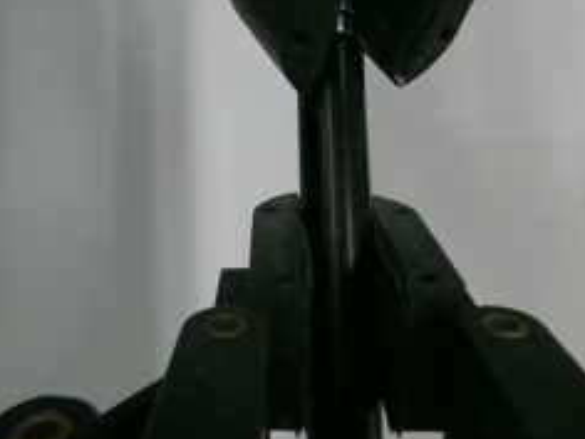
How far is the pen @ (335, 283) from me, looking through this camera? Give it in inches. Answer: About 3.2 in.
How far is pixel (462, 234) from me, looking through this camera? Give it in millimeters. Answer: About 217 mm.
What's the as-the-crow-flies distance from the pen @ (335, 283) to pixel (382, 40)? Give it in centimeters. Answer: About 4.0 cm.
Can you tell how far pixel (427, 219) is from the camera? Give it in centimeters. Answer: About 21.2 cm.
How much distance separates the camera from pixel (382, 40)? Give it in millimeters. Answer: About 87 mm.
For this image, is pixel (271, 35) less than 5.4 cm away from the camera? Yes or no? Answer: No.
